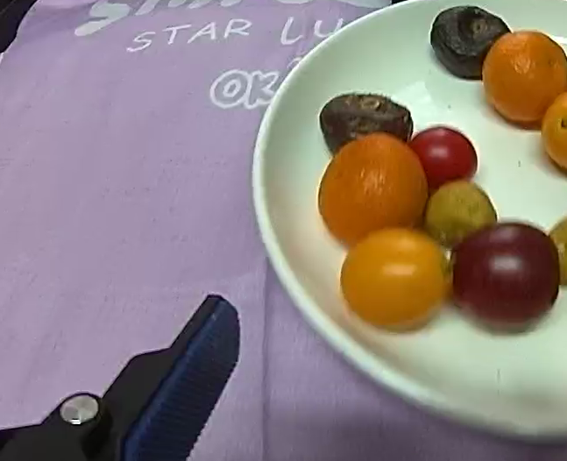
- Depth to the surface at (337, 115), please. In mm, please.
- 234 millimetres
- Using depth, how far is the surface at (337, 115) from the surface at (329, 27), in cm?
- 10.7 centimetres
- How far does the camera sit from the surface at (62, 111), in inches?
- 12.3 inches
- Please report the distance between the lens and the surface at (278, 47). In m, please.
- 0.308 metres
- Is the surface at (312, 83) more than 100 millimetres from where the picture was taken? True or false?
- True
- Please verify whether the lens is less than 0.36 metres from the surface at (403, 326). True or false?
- True
